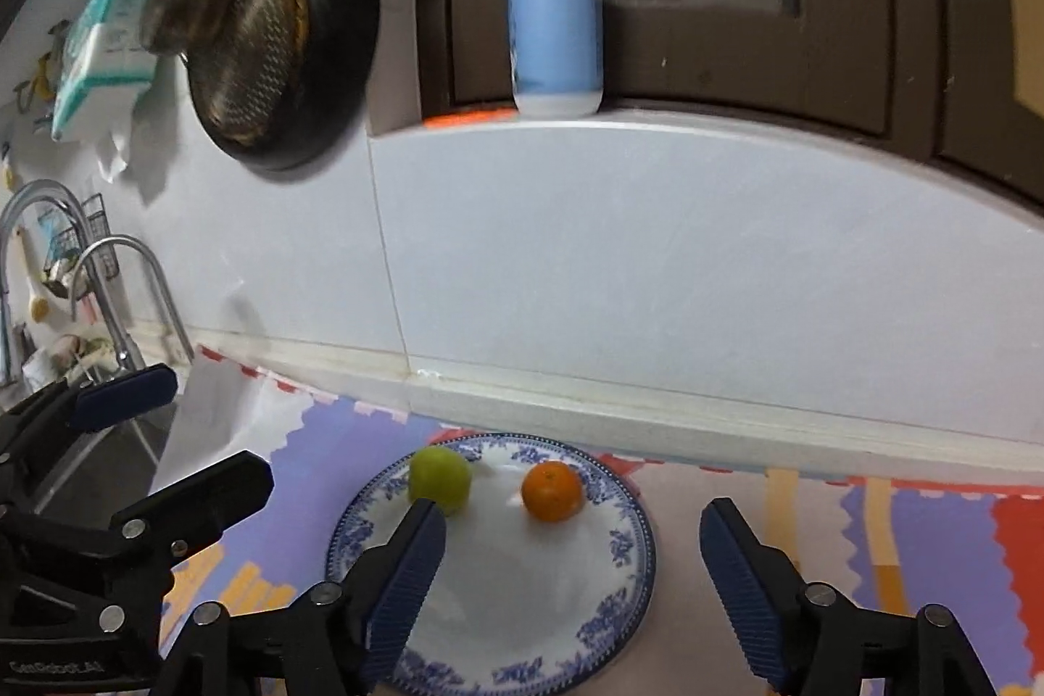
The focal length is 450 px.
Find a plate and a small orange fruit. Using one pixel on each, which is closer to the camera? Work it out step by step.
Plate: at (531, 605), depth ~ 24.8 cm
Small orange fruit: at (552, 486), depth ~ 28.9 cm
Depths: 24.8 < 28.9
Answer: plate
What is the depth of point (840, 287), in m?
0.244
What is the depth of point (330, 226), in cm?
31.2
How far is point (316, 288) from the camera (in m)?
0.355
